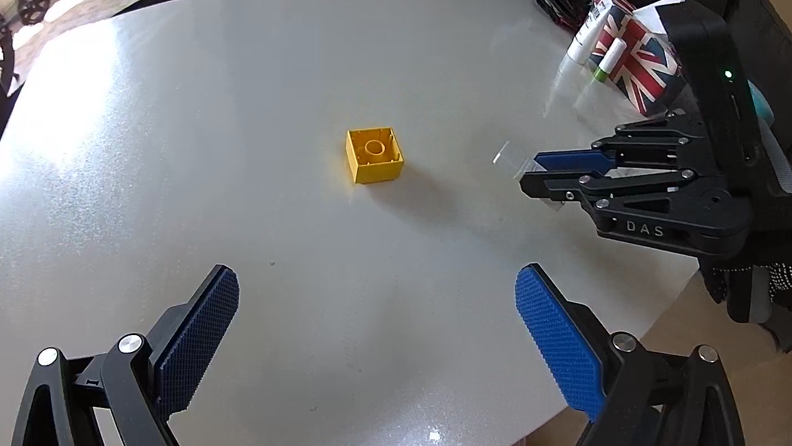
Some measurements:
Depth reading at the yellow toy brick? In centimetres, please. 23.8 centimeters
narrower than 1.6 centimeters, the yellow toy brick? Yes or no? no
